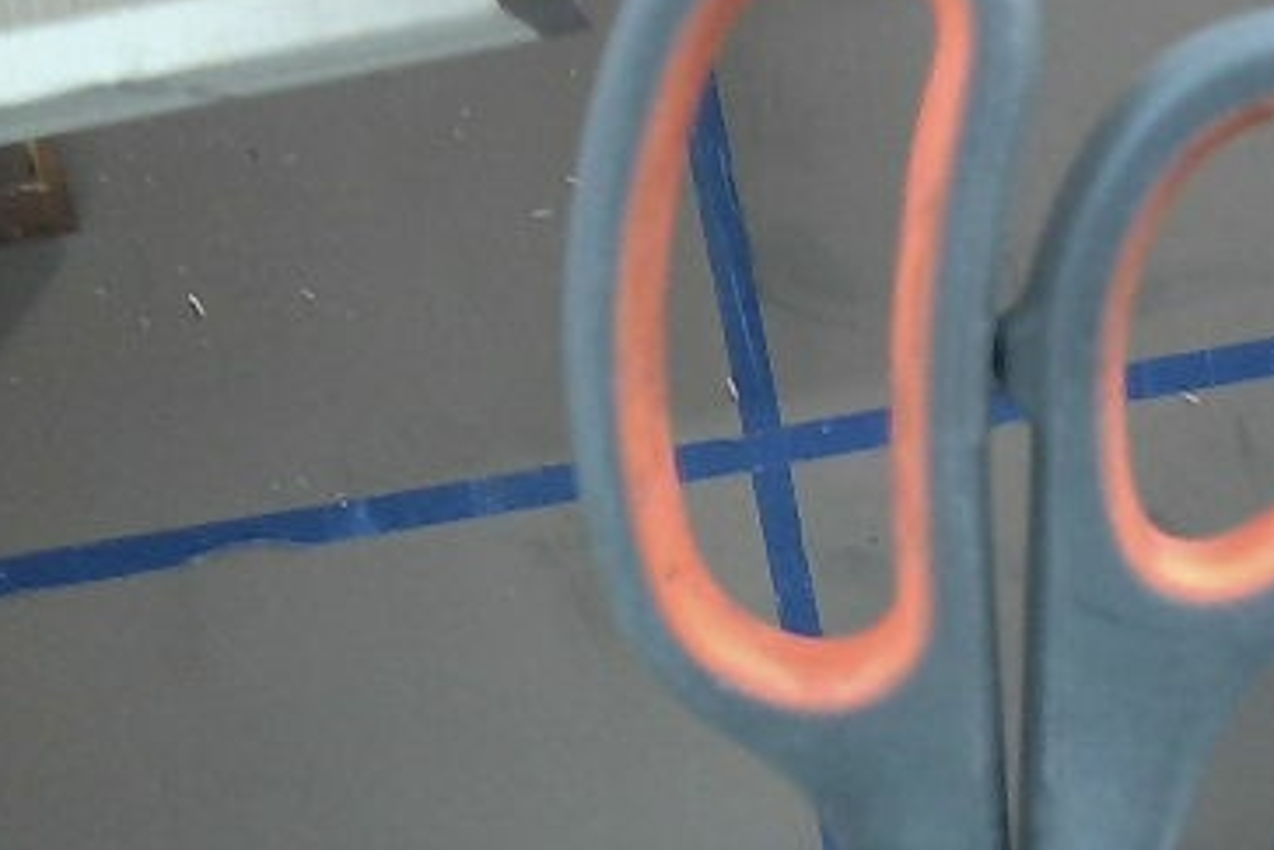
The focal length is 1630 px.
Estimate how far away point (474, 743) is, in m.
0.421
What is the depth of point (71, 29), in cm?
22.4
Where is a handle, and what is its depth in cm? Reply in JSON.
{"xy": [873, 718], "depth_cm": 13.6}
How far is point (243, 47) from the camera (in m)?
0.228
